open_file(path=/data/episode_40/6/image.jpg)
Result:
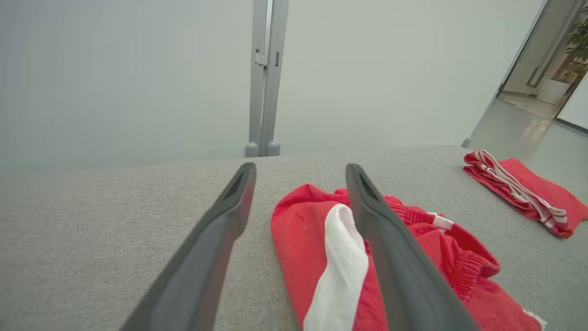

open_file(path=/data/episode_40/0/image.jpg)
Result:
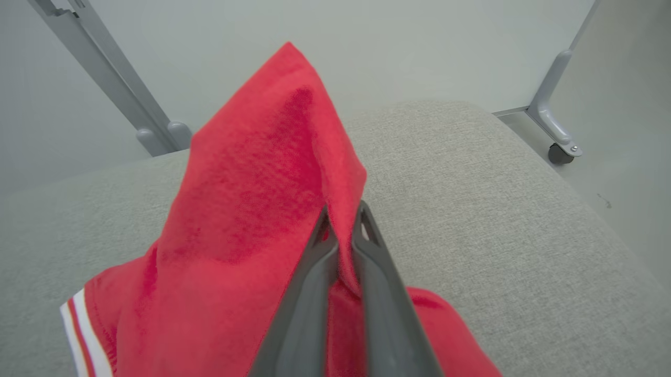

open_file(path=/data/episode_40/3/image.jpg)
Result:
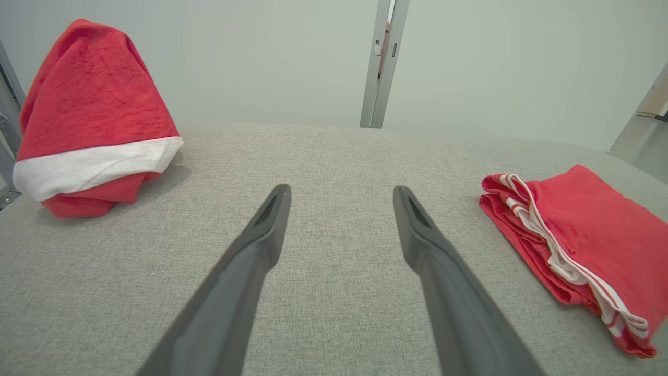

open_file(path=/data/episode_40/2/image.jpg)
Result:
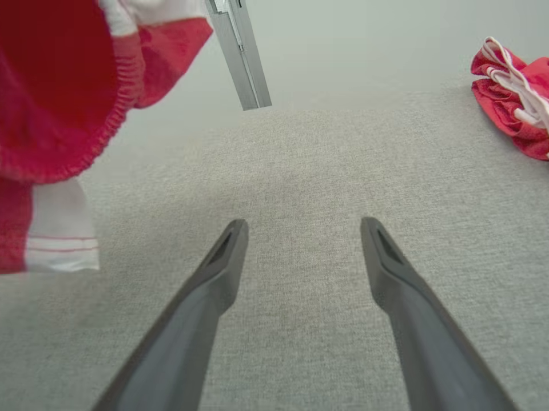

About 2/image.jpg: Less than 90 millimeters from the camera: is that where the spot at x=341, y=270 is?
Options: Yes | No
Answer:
No
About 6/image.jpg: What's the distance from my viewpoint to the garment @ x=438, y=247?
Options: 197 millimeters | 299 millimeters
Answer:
197 millimeters
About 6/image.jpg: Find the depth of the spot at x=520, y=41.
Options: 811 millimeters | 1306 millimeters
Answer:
811 millimeters
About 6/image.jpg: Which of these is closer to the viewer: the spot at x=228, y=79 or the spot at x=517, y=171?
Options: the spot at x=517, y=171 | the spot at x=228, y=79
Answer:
the spot at x=517, y=171
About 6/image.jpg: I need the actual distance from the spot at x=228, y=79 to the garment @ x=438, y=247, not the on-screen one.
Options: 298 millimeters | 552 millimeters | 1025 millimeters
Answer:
552 millimeters
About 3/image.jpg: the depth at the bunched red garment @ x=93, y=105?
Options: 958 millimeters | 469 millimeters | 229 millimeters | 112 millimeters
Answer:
229 millimeters
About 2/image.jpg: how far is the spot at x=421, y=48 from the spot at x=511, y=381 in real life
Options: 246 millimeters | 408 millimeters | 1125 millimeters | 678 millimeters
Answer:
678 millimeters
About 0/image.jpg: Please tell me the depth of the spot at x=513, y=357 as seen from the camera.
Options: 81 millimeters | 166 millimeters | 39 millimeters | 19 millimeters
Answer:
166 millimeters
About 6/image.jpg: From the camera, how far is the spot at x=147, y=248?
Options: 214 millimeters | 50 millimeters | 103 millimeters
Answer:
214 millimeters
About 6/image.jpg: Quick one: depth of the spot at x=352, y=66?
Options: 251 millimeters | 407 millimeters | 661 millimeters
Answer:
661 millimeters
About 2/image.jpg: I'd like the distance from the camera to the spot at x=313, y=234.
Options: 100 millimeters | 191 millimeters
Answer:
191 millimeters
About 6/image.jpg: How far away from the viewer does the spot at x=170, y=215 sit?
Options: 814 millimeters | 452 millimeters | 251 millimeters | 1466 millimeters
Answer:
251 millimeters
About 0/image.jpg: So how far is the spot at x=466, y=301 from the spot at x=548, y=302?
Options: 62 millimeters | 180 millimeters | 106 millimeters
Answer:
62 millimeters
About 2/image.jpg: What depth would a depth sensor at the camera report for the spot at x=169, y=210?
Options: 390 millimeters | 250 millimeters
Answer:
250 millimeters
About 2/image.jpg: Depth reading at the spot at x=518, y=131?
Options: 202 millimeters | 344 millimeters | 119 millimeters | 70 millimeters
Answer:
202 millimeters
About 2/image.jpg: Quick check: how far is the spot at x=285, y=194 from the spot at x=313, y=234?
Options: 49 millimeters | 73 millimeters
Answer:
49 millimeters
